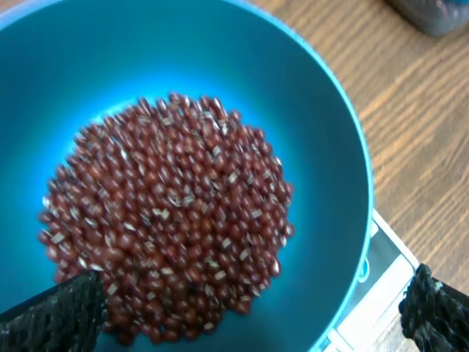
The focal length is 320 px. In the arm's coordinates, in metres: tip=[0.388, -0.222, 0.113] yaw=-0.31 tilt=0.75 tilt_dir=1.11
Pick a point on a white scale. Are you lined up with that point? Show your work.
White scale: at (371, 309)
Spot straight below the gripper: (241, 281)
Gap right in the image: about 0.085 m
Gap up in the image: about -0.019 m
Image right, in the arm's axes = (cos(yaw), sin(yaw)) = (cos(-0.31), sin(-0.31)) = (0.952, -0.305)
Image up, in the arm's axes = (-sin(yaw), cos(yaw)) = (0.305, 0.952)
Move = gap right * image right + gap up * image up = 0.085 * (0.952, -0.305) + (-0.019) * (0.305, 0.952) = (0.075, -0.044) m
Goal = tip + move = (0.388, -0.222) + (0.075, -0.044) = (0.463, -0.266) m
Distance to move = sqrt(0.075^2 + (-0.044)^2) = 0.087 m
Lined up (within 0.02 m)? 0.087 >= 0.02, so no
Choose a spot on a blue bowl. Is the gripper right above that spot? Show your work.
Blue bowl: at (65, 58)
Spot straight below the gripper: (241, 281)
Gap right in the image: about -0.089 m
Gap up in the image: about 0.101 m
Image right, in the arm's axes = (cos(yaw), sin(yaw)) = (cos(-0.31), sin(-0.31)) = (0.952, -0.305)
Image up, in the arm's axes = (-sin(yaw), cos(yaw)) = (0.305, 0.952)
Move = gap right * image right + gap up * image up = -0.089 * (0.952, -0.305) + 0.101 * (0.305, 0.952) = (-0.054, 0.123) m
Goal = tip + move = (0.388, -0.222) + (-0.054, 0.123) = (0.334, -0.099) m
Distance to move = sqrt((-0.054)^2 + 0.123^2) = 0.134 m
Lined up (within 0.02 m)? 0.134 >= 0.02, so no
